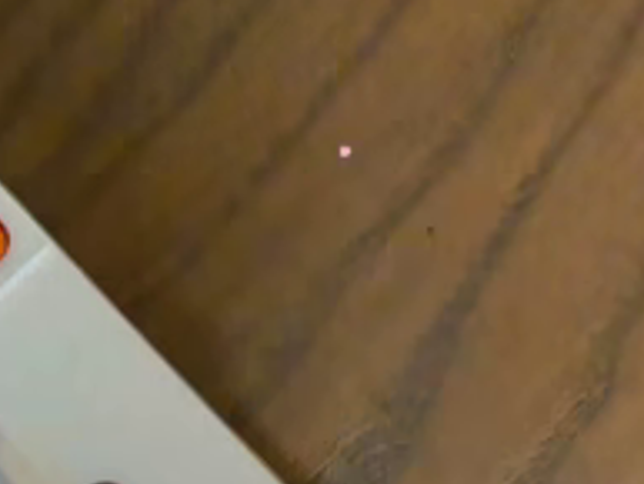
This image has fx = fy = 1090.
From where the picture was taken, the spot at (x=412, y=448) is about 124 mm away.
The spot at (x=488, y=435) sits 126 mm from the camera.
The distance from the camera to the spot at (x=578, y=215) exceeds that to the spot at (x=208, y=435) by 29 mm.
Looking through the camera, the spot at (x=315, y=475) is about 121 mm away.
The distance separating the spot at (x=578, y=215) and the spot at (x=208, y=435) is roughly 55 mm.
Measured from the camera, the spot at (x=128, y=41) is 121 mm away.
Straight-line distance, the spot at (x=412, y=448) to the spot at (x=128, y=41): 56 mm.
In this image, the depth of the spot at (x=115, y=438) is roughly 97 mm.
